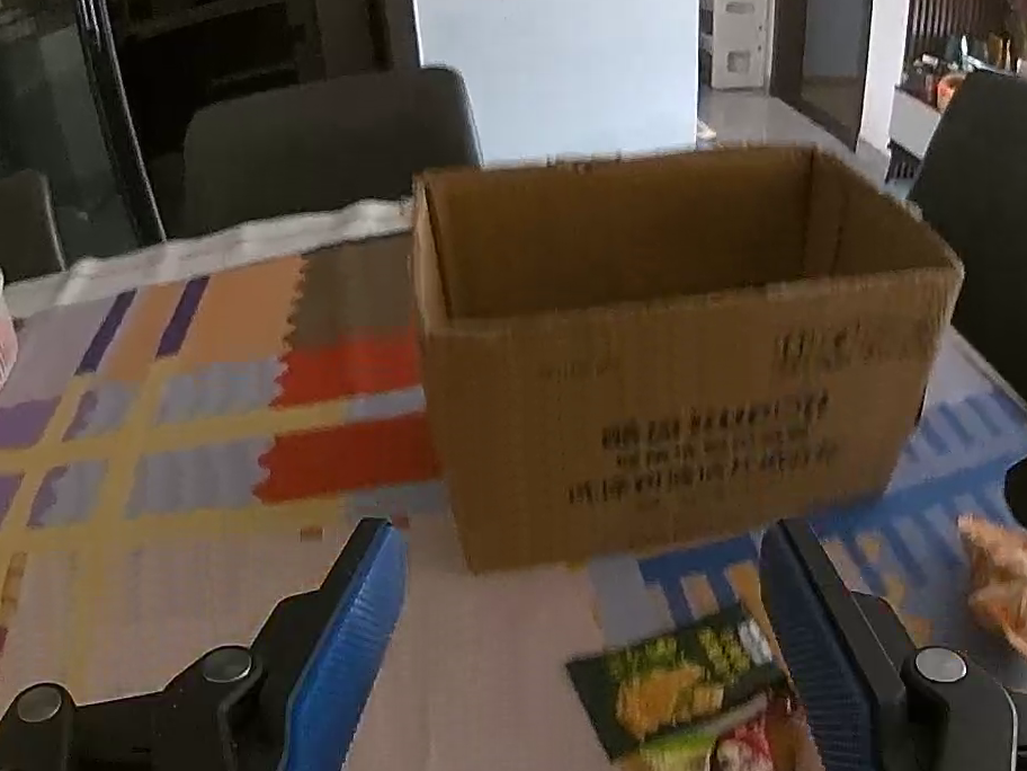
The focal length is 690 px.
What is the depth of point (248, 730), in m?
0.066
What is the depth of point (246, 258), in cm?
62.2
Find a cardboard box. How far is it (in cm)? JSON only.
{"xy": [661, 352], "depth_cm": 26.0}
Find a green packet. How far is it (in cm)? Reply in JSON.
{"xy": [668, 682], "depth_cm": 27.1}
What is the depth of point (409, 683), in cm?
28.3
